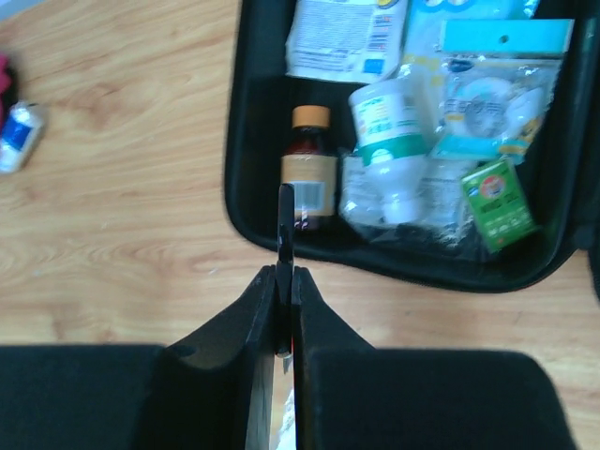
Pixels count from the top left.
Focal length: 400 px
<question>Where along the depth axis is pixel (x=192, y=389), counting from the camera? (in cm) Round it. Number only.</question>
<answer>4</answer>
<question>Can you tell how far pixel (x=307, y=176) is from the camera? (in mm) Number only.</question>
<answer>312</answer>
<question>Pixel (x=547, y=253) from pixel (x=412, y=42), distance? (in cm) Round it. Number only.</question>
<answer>17</answer>
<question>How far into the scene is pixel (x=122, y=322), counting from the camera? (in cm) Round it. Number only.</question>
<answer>47</answer>
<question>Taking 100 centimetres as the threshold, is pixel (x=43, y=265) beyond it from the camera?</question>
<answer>no</answer>
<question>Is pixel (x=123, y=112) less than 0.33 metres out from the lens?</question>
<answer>no</answer>
